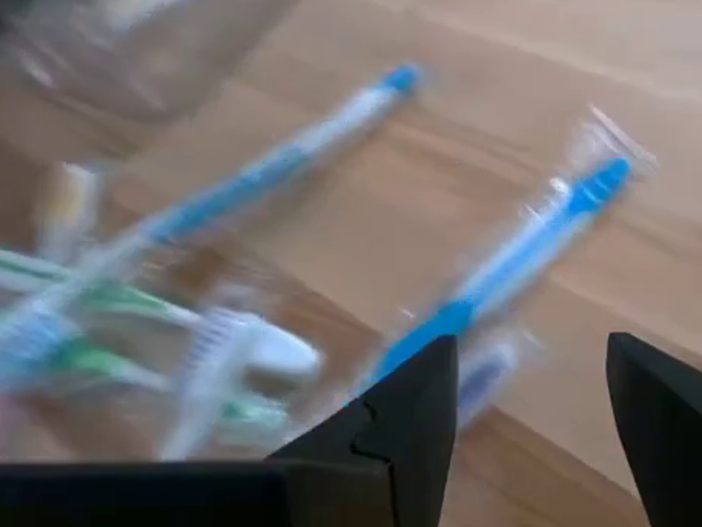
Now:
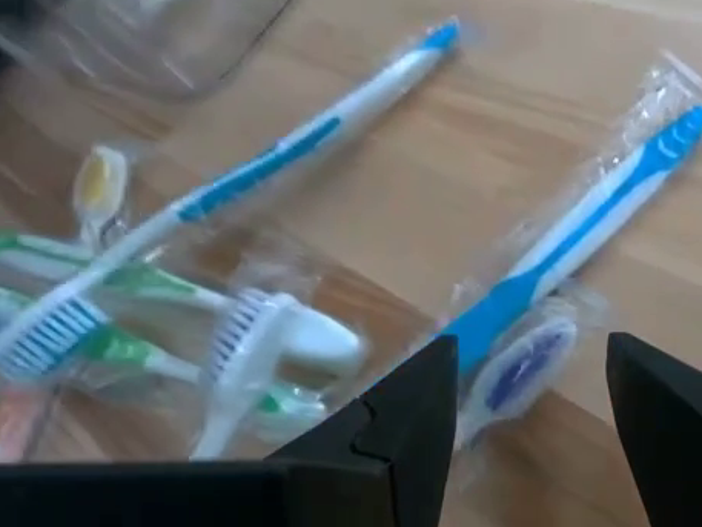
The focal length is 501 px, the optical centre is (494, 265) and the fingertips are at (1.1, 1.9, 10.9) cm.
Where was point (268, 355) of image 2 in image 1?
[234, 367]
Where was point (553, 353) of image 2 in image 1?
[493, 371]
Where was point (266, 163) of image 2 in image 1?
[237, 190]
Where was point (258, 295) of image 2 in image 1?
[226, 313]
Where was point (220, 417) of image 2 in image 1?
[187, 422]
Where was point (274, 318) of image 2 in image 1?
[242, 335]
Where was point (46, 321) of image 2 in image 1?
[22, 331]
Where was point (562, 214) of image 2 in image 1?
[502, 247]
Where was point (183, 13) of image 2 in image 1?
[153, 37]
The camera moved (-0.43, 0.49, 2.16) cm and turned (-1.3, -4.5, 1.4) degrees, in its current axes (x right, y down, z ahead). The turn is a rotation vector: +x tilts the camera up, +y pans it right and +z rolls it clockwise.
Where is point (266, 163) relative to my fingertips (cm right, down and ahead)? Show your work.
In image 1: (237, 190)
Lens distortion: small
Without the rotation = (237, 190) rotated by (1.3, 4.5, -1.4) degrees = (282, 187)
Parallax in y = 187 - 163 = 24 px
Pixels from centre = 187 - 265 = -78 px
Depth = (focal length * move down - pixels from centre * move ahead) / parallax = (501 * 0.49 - (-78) * 2.16) / 24 = (245.49 - (-168.48)) / 24 = 413.97 / 24 = 17.2 cm
Right of the camera = (x - centre x) * depth / focal length = (266 - 494) * 17.2 / 501 = -7.8 cm
Down from the camera = (y - centre y) * depth / focal length = (163 - 265) * 17.2 / 501 = -3.5 cm
From the fingertips = (right, down, depth) - fingertips = (-7.8, -3.5, 17.2) - (1.1, 1.9, 10.9) = (-8.9, -5.4, 6.3) cm
Between the fingers? no
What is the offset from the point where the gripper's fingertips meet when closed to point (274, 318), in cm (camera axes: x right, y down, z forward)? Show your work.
In image 1: (242, 335)
Lens distortion: small
Without the rotation = (242, 335) rotated by (1.3, 4.5, -1.4) degrees = (292, 327)
Parallax in x = 292 - 274 = 18 px
Pixels from centre = 292 - 494 = -202 px
Depth = (focal length * move right - pixels from centre * move ahead) / parallax = (501 * (-0.43) - (-202) * 2.16) / 18 = (-215.43 - (-436.32)) / 18 = 220.89 / 18 = 12.3 cm
Right of the camera = (x - centre x) * depth / focal length = (274 - 494) * 12.3 / 501 = -5.4 cm
Down from the camera = (y - centre y) * depth / focal length = (318 - 265) * 12.3 / 501 = 1.3 cm
From the fingertips = (right, down, depth) - fingertips = (-5.4, 1.3, 12.3) - (1.1, 1.9, 10.9) = (-6.5, -0.6, 1.4) cm
Between the fingers? no
